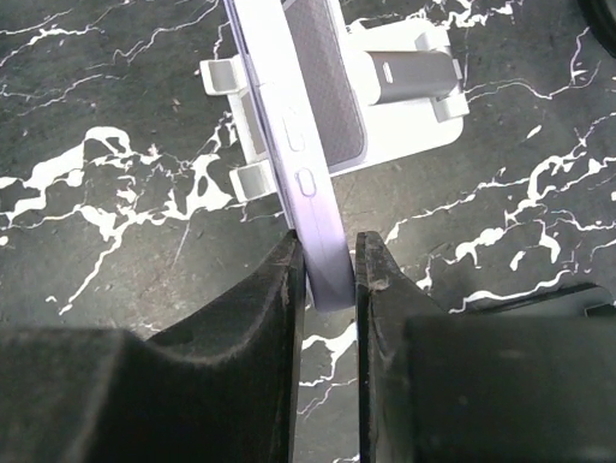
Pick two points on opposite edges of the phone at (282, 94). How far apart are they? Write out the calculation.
Physical size ≈ 1.5 cm
Opposite edges: (253, 102), (305, 88)
Size in the image = sqrt((305 - 253)^2 + (102 - 88)^2) = 54 px
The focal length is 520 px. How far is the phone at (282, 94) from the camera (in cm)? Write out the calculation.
Distance from the camera = focal length * physical size / size in the image = 520 * 1.5 / 54 = 14.4 cm
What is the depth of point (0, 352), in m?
0.032
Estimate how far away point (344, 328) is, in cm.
26.3
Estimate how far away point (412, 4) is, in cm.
27.3
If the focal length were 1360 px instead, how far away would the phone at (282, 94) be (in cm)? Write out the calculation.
Distance from the camera = focal length * physical size / size in the image = 1360 * 1.5 / 54 = 37.8 cm
